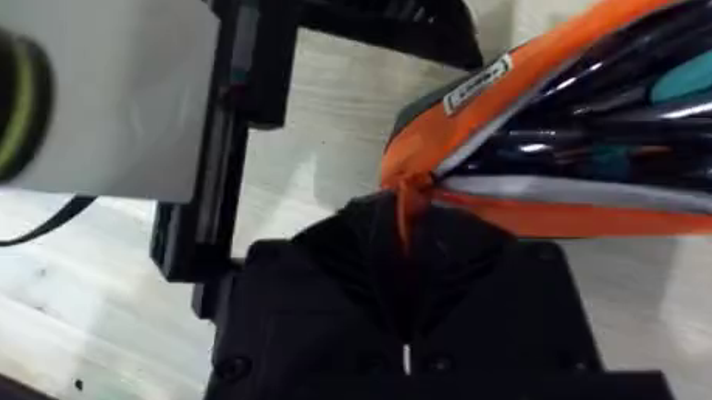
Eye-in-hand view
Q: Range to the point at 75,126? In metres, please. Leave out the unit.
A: 0.119
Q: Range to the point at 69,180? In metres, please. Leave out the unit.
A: 0.122
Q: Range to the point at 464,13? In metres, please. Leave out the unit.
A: 0.233
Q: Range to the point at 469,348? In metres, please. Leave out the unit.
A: 0.123
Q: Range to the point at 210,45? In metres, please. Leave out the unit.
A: 0.165
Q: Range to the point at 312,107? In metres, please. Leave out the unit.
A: 0.337
